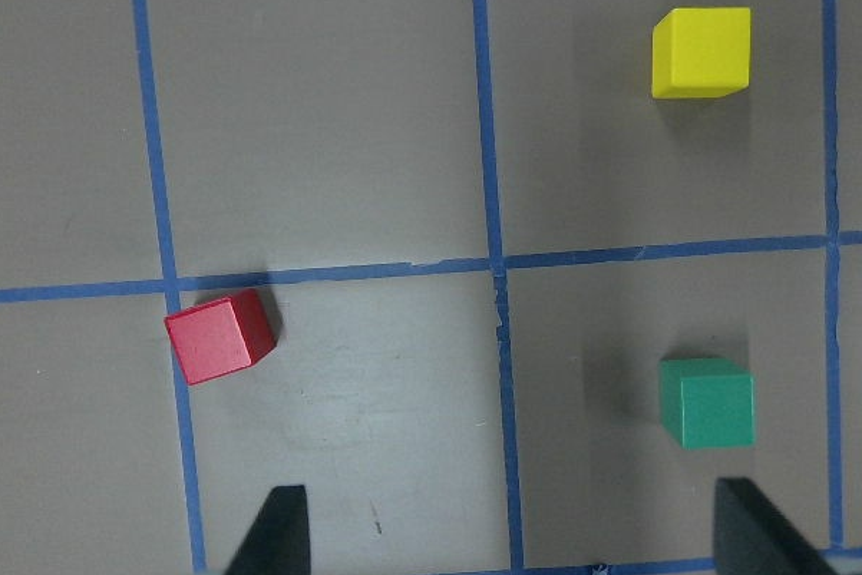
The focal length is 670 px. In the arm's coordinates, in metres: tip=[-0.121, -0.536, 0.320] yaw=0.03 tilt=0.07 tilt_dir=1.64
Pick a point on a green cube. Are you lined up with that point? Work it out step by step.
Green cube: pixel (706, 392)
Going straight down, the gripper lands at: (476, 317)
Gap right in the picture ≈ 0.150 m
Gap up in the picture ≈ -0.046 m
Picture right, in the arm's axes = (cos(yaw), sin(yaw)) = (cos(0.03), sin(0.03)) = (1.000, 0.030)
Picture up, in the arm's axes = (-sin(yaw), cos(yaw)) = (-0.030, 1.000)
Move = gap right × picture right + gap up × picture up = 0.150 × (1.000, 0.030) + (-0.046) × (-0.030, 1.000) = (0.151, -0.042) m
New position = tip + move = (-0.121, -0.536) + (0.151, -0.042) = (0.030, -0.578) m
Distance to move = √(0.151² + (-0.042)²) = 0.157 m
Lined up (within 0.02 m)? 0.157 ≥ 0.02, so no
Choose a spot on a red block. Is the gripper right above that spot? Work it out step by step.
Red block: pixel (218, 337)
Going straight down, the gripper lands at: (476, 317)
Gap right in the picture ≈ -0.171 m
Gap up in the picture ≈ -0.004 m
Picture right, in the arm's axes = (cos(yaw), sin(yaw)) = (cos(0.03), sin(0.03)) = (1.000, 0.030)
Picture up, in the arm's axes = (-sin(yaw), cos(yaw)) = (-0.030, 1.000)
Move = gap right × picture right + gap up × picture up = -0.171 × (1.000, 0.030) + (-0.004) × (-0.030, 1.000) = (-0.171, -0.009) m
New position = tip + move = (-0.121, -0.536) + (-0.171, -0.009) = (-0.292, -0.545) m
Distance to move = √((-0.171)² + (-0.009)²) = 0.171 m
Lined up (within 0.02 m)? 0.171 ≥ 0.02, so no
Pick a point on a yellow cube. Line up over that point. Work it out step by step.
Yellow cube: pixel (700, 43)
Going straight down, the gripper lands at: (476, 317)
Gap right in the picture ≈ 0.143 m
Gap up in the picture ≈ 0.178 m
Picture right, in the arm's axes = (cos(yaw), sin(yaw)) = (cos(0.03), sin(0.03)) = (1.000, 0.030)
Picture up, in the arm's axes = (-sin(yaw), cos(yaw)) = (-0.030, 1.000)
Move = gap right × picture right + gap up × picture up = 0.143 × (1.000, 0.030) + 0.178 × (-0.030, 1.000) = (0.138, 0.182) m
New position = tip + move = (-0.121, -0.536) + (0.138, 0.182) = (0.017, -0.354) m
Distance to move = √(0.138² + 0.182²) = 0.228 m
Lined up to begin with (within 0.02 m)? 0.228 ≥ 0.02, so no
